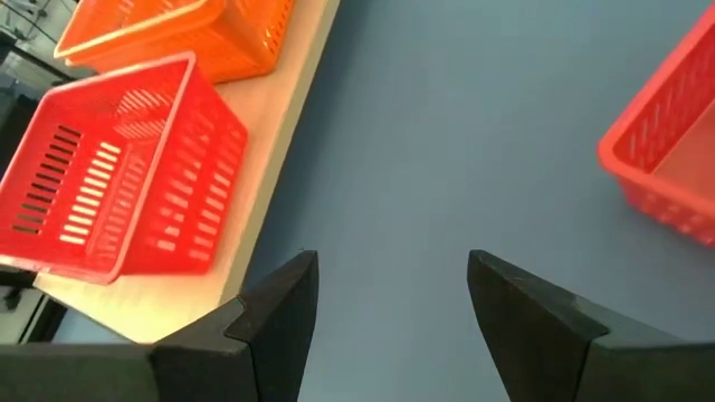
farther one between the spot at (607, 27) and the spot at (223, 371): the spot at (607, 27)
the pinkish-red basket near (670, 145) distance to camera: 154 mm
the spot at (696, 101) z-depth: 144 mm
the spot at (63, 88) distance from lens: 238 mm
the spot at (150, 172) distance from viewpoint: 161 mm
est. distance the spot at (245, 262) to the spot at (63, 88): 176 mm
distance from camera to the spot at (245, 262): 205 mm
